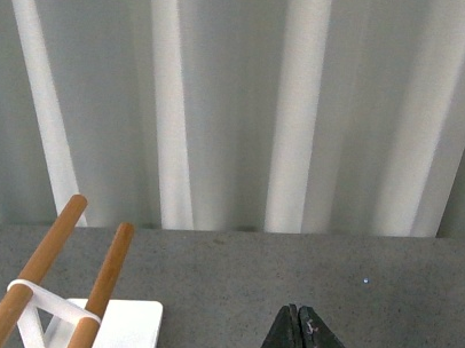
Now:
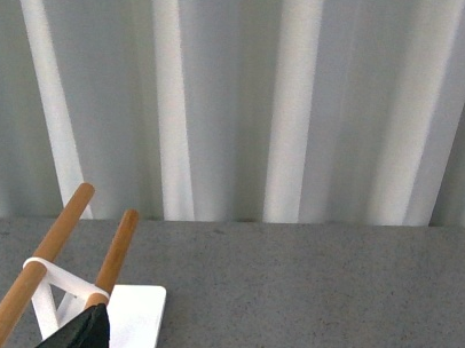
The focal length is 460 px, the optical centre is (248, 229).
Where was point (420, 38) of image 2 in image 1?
[432, 42]
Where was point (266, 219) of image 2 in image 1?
[267, 228]
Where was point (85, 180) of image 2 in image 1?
[79, 187]
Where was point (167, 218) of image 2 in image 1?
[165, 226]
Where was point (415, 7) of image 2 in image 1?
[427, 10]
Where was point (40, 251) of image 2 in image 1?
[28, 270]
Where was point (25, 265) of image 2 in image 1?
[10, 287]
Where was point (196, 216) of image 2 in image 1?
[195, 225]
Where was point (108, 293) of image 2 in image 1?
[99, 316]
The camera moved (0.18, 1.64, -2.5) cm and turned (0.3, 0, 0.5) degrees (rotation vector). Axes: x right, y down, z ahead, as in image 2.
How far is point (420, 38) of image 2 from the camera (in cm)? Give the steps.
Same point in image 1: (432, 42)
Lens distortion: small
Without the rotation = (432, 42) rotated by (-0.3, 0, -0.5) degrees = (430, 43)
Disparity in x = 430 − 420 = 10 px
Pixels from centre = 430 − 248 = 182 px
Depth = (focal length × move right − pixels from centre × move ahead) / disparity = (460 × 0.18 − 182 × (-2.5)) / 10 = (82.8 − (-455)) / 10 = 537.8 / 10 = 53.8 cm
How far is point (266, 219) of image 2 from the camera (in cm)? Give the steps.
Same point in image 1: (267, 228)
Lens distortion: small
Without the rotation = (267, 228) rotated by (-0.3, 0, -0.5) degrees = (267, 230)
Disparity in y = 230 − 219 = 11 px
Pixels from centre = 230 − 229 = 1 px
Depth = (focal length × move down − pixels from centre × move ahead) / disparity = (460 × 1.64 − 1 × (-2.5)) / 11 = (754.4 − (-2.5)) / 11 = 756.9 / 11 = 68.8 cm
